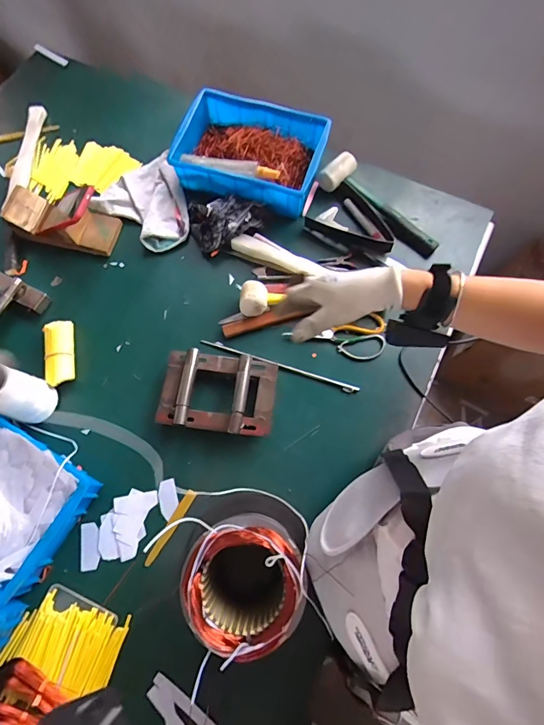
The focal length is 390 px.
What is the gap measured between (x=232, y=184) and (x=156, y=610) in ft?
2.577

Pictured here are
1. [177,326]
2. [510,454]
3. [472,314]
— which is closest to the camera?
[510,454]

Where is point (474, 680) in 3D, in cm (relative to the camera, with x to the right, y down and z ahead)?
(10.9, 17.1, 21.3)

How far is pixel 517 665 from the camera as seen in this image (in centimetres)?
20.1

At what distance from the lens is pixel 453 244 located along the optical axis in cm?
81.0

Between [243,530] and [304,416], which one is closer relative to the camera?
[243,530]

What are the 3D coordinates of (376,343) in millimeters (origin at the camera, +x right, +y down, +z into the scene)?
(198, -37, 752)

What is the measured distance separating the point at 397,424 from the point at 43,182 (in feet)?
3.008

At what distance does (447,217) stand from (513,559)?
2.652ft

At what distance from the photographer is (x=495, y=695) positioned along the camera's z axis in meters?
0.200

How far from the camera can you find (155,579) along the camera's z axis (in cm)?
63.6

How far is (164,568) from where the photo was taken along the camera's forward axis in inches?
25.29

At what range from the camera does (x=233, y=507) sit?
2.109 ft

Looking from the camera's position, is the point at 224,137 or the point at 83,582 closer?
the point at 83,582

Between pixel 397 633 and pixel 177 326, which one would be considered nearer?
pixel 397 633

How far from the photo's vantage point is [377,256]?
813 millimetres

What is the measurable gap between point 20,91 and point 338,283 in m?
1.224

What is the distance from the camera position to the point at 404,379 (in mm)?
719

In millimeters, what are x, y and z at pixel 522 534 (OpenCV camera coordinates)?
(150, 103, 237)

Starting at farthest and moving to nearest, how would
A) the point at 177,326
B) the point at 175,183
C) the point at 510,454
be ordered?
the point at 175,183
the point at 177,326
the point at 510,454

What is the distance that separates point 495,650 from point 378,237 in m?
0.729

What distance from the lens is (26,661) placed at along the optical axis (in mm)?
579

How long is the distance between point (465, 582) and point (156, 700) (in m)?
0.557
